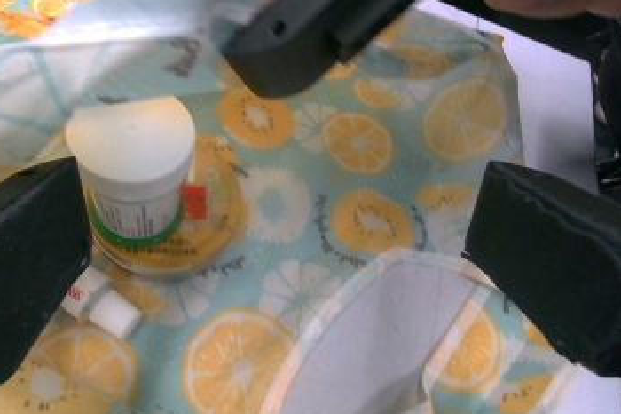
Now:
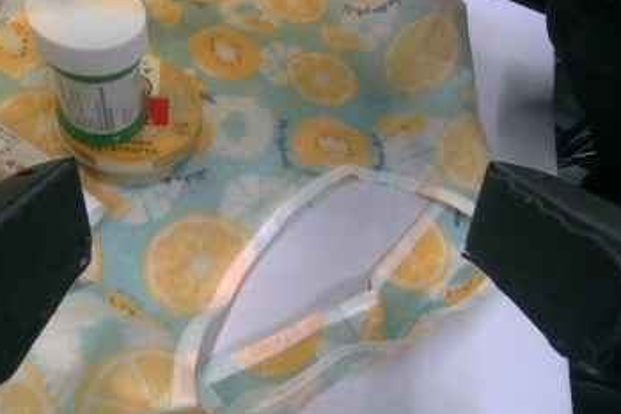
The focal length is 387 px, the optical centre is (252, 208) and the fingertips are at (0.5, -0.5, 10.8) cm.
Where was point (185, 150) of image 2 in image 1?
[224, 244]
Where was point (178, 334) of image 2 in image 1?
out of view
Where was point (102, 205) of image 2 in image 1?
[137, 310]
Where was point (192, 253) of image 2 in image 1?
[233, 358]
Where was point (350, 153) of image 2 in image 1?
[393, 234]
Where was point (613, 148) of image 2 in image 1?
out of view
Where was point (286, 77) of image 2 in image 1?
[321, 143]
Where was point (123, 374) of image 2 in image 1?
out of view
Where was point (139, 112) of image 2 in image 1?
[176, 209]
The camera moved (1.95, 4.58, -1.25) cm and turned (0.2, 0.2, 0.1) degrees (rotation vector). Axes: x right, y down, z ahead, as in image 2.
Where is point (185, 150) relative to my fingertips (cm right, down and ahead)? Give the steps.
Match in image 1: (224, 244)
Lens distortion: small
Corrected for the turn = (224, 244) rotated by (-0.2, -0.2, -0.1) degrees = (223, 245)
Parallax in y = 245 - 150 = 95 px
Pixels from centre = 245 - 208 = 37 px
Depth = (focal length * move down - pixels from centre * move ahead) / parallax = (387 * 4.58 - 37 * (-1.25)) / 95 = (1772.46 - (-46.25)) / 95 = 1818.71 / 95 = 19.1 cm
Right of the camera = (x - centre x) * depth / focal length = (185 - 252) * 19.1 / 387 = -3.3 cm
Down from the camera = (y - centre y) * depth / focal length = (150 - 208) * 19.1 / 387 = -2.9 cm
Offset = (right, down, depth) - fingertips = (-3.3, -2.9, 19.1) - (0.5, -0.5, 10.8) = (-3.8, -2.4, 8.3) cm
Would closing now pinch that exact spot? no
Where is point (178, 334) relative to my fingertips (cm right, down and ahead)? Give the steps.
Match in image 1: out of view, so can't triangulate
Depth ≈ 16.0 cm
Right of the camera = (x - centre x) * depth / focal length = (178 - 252) * 16.0 / 387 = -3.1 cm
Down from the camera = (y - centre y) * depth / focal length = (334 - 208) * 16.0 / 387 = 5.2 cm
Offset = (right, down, depth) - fingertips = (-3.1, 5.2, 16.0) - (0.5, -0.5, 10.8) = (-3.6, 5.7, 5.2) cm
Would closing now pinch that exact spot? no
